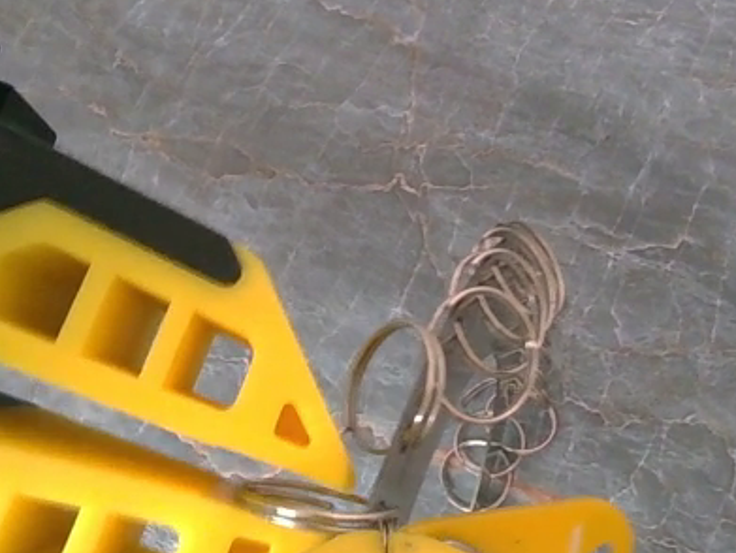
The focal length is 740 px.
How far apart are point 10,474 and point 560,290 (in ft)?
0.618

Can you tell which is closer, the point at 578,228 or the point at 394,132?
the point at 578,228

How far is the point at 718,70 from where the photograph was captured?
257mm

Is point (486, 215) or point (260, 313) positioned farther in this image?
point (486, 215)

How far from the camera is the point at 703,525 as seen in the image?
208 millimetres

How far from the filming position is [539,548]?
0.108 m

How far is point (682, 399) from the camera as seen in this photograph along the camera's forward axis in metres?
0.222

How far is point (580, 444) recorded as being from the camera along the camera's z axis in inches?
8.95

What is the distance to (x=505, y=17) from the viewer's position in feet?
0.973

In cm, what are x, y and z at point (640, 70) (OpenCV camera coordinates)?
(10.0, -7.5, 26.7)

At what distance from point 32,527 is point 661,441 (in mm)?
183

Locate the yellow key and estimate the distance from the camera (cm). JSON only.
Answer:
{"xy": [548, 540], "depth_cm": 10.8}

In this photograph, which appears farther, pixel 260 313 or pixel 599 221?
pixel 599 221

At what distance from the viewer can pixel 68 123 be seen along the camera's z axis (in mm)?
362

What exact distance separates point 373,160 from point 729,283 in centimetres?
13.8

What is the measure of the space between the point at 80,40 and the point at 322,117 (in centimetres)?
15.8

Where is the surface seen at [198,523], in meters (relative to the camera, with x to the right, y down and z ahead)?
(-0.022, 0.032, 0.096)

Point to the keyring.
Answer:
[496, 318]

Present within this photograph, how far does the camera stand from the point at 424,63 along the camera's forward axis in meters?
0.302
